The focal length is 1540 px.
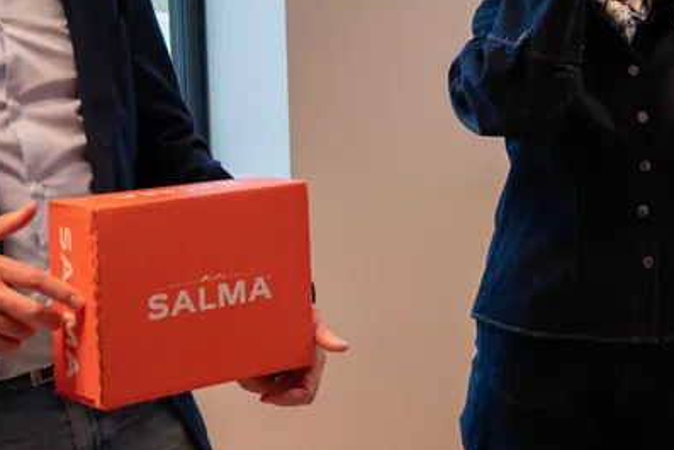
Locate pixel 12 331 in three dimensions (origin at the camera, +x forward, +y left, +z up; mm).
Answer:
(1401, 290, -95)

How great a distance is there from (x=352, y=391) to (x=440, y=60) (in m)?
0.69

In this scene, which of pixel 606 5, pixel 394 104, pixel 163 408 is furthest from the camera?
pixel 394 104

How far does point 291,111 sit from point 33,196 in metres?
1.35

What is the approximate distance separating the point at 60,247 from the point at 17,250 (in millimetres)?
90

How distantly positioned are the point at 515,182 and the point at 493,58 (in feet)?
0.67

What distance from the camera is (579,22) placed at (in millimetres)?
2065

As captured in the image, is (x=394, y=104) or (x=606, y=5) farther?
(x=394, y=104)

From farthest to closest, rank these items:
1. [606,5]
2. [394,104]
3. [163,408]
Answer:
1. [394,104]
2. [606,5]
3. [163,408]

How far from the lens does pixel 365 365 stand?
310 centimetres

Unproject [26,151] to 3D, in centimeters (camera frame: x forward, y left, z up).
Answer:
(156, 31, 7)

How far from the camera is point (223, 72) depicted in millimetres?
3049

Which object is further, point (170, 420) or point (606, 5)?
point (606, 5)

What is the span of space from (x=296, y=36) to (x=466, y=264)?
643 millimetres

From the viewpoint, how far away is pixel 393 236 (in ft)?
10.1

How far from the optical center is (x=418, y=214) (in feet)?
10.2

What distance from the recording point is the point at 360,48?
9.75 feet

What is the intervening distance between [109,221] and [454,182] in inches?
70.5

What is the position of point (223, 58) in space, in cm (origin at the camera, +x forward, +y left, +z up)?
(305, 23, 33)

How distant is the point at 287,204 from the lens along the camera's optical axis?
1.56 m

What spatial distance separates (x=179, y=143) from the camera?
1.77 m

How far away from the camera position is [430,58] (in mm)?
3068
